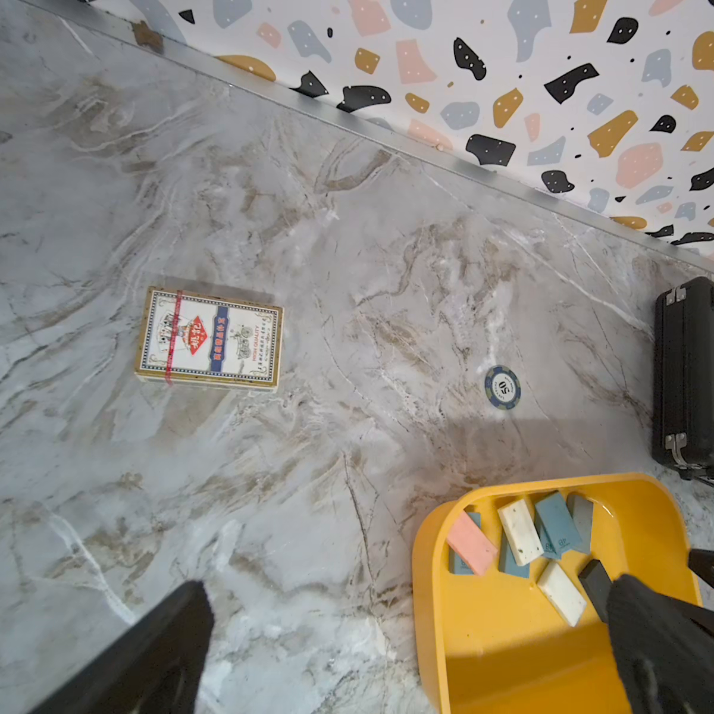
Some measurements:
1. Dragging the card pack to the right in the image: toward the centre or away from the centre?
Toward the centre.
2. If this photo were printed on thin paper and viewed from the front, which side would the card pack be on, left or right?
Left.
